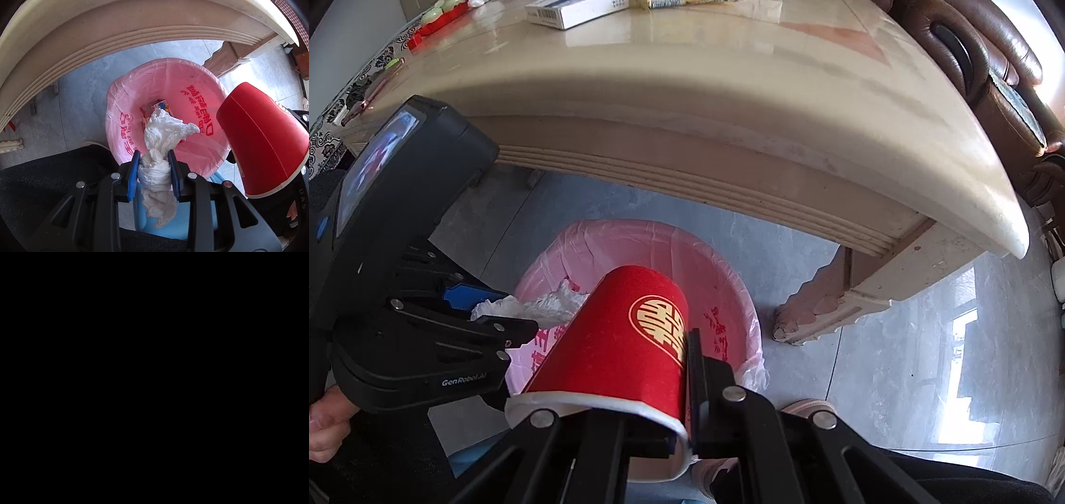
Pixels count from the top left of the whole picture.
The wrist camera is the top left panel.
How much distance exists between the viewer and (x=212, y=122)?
28.2 centimetres

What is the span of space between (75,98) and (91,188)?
525 millimetres

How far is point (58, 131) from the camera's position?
0.443 meters

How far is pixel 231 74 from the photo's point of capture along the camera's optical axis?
50.6 cm

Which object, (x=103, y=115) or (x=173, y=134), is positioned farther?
(x=103, y=115)

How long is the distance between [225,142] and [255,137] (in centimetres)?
18.0

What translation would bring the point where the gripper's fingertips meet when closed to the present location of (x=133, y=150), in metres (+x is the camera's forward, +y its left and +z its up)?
(0.140, 0.051, -0.026)

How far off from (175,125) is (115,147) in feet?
0.400

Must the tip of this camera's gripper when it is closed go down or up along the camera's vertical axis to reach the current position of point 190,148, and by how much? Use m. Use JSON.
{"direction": "down", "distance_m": 0.034}

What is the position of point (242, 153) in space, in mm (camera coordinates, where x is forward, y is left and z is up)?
(71, -68, -22)

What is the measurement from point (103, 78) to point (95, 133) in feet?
0.783

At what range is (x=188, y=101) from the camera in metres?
0.355

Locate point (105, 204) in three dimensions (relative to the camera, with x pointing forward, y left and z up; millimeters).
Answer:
(50, 27, -43)

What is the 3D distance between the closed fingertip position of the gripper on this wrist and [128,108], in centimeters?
16.3

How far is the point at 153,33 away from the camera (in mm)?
103

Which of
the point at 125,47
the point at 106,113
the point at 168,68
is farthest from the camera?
the point at 168,68

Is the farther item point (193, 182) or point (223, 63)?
point (223, 63)

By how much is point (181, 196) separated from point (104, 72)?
1.763ft

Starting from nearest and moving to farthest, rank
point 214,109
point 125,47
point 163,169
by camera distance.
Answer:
point 163,169 < point 125,47 < point 214,109

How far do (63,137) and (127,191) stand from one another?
56.5 centimetres

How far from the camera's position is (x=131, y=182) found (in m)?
0.074

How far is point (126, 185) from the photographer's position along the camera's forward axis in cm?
7.1

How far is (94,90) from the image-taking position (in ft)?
1.502

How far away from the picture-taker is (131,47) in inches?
4.73

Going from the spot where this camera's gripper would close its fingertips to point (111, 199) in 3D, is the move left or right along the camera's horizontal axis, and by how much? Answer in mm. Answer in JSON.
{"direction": "left", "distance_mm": 24}

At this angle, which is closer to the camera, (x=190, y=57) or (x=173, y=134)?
(x=173, y=134)

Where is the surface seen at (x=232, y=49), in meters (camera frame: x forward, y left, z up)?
(0.206, -0.197, 0.190)
